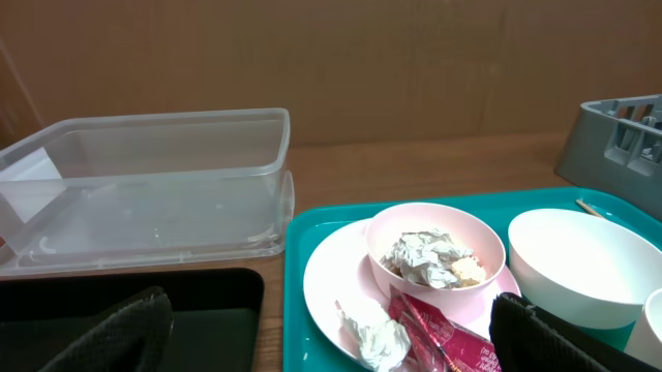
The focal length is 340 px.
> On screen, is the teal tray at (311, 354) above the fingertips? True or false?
False.
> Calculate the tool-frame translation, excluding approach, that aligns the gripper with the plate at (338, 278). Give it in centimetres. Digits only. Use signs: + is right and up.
(0.6, -14.7)
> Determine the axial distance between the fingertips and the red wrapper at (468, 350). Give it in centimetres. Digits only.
8.3
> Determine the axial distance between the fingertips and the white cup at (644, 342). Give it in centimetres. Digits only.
5.7
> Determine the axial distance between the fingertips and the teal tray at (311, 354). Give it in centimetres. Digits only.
10.7
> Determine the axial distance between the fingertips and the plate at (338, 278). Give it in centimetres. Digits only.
18.0
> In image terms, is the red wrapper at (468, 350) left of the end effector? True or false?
False.
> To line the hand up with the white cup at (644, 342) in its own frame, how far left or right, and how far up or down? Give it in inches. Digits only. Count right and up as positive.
(6.8, -3.4)
